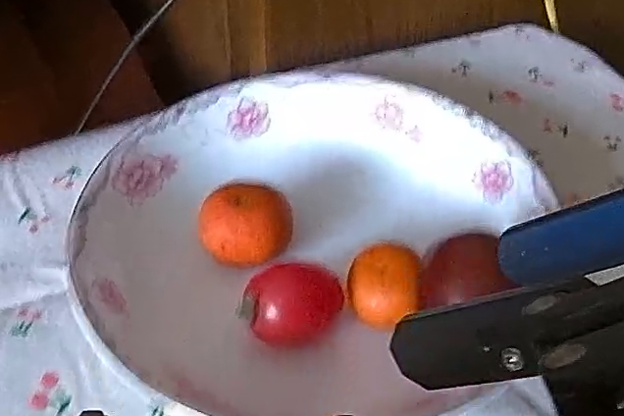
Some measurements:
In the photo, the dark red fruit at pixel [459, 268] appears, relative to the red tomato at pixel [294, 303], more to the right.
Left/right direction to push the white flowered plate at pixel [173, 159] to the dark red fruit at pixel [459, 268]: right.
The answer for where the red tomato at pixel [294, 303] is vertically in the image relative to the white flowered plate at pixel [173, 159] is down.
Sliding the white flowered plate at pixel [173, 159] over to the dark red fruit at pixel [459, 268] would move it in the image in this vertical direction: down.
